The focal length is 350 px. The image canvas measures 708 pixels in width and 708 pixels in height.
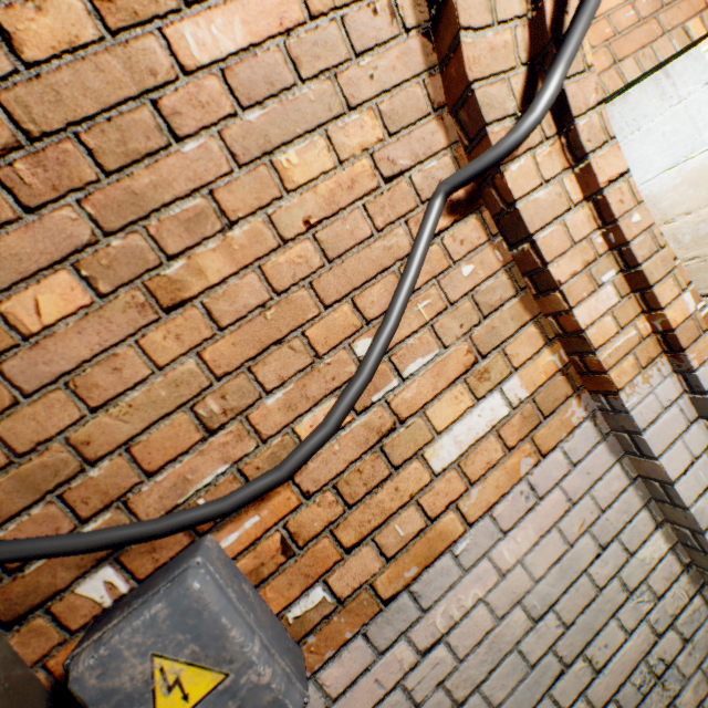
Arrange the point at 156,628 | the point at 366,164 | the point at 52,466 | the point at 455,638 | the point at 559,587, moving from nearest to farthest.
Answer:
1. the point at 156,628
2. the point at 52,466
3. the point at 366,164
4. the point at 455,638
5. the point at 559,587

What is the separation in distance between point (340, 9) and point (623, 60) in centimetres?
137

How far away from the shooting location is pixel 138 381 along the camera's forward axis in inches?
30.7

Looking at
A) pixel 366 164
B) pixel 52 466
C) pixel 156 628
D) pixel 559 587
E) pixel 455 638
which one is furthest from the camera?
pixel 559 587

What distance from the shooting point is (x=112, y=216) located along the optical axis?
0.72 metres

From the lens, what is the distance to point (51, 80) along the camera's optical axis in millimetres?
634

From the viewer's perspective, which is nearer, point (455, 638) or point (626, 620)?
point (455, 638)

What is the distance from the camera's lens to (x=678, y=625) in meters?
1.18

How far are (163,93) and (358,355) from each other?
27.4 inches

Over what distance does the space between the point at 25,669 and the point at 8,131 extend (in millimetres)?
1047

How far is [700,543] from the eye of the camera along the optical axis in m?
1.12

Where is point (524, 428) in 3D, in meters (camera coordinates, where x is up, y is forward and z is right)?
(-0.23, 1.07, 0.52)

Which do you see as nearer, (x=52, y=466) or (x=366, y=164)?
(x=52, y=466)

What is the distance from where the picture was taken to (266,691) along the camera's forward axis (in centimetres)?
70

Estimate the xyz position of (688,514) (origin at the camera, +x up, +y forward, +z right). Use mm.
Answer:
(-497, 1093, 1033)

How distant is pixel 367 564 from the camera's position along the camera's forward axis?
0.94m

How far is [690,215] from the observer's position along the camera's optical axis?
244 cm

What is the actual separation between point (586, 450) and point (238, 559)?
42.3 inches

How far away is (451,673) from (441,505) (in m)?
0.46

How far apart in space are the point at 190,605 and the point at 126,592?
0.75ft

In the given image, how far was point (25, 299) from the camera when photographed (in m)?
0.69

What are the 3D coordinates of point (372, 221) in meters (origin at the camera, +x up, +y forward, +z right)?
(0.35, 0.92, 0.05)

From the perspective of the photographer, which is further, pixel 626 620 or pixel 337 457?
pixel 626 620
